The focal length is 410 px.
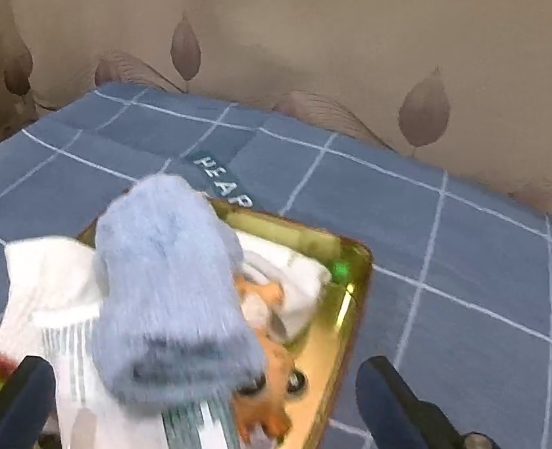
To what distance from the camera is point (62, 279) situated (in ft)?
0.599

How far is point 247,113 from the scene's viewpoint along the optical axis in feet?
1.467

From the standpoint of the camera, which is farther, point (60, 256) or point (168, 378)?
point (60, 256)

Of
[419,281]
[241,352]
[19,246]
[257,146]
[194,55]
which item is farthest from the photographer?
[194,55]

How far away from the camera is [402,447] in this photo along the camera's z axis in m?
0.081

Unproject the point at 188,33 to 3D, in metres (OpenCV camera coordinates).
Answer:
(-0.096, -0.228, 0.436)

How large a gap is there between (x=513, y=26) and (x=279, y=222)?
0.282 metres

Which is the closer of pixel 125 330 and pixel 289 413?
pixel 125 330

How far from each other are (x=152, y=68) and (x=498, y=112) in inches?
16.63

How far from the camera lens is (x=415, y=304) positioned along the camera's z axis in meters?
0.276

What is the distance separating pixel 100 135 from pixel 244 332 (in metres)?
0.360

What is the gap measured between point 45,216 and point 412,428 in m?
0.336

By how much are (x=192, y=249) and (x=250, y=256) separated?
9.3 cm

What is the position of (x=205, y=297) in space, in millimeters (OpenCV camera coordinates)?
(-23, 24, 129)

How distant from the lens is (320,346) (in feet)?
0.798

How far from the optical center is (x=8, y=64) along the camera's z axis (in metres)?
0.565

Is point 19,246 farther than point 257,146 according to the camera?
No

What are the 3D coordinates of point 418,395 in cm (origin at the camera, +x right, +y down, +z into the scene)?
(9.1, 10.1, 22.3)

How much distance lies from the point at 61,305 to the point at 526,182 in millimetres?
432

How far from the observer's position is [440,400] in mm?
220

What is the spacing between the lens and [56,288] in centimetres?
17.8

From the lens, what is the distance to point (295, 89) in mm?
435

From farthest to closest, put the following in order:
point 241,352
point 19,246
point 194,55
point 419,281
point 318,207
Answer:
point 194,55
point 318,207
point 419,281
point 19,246
point 241,352
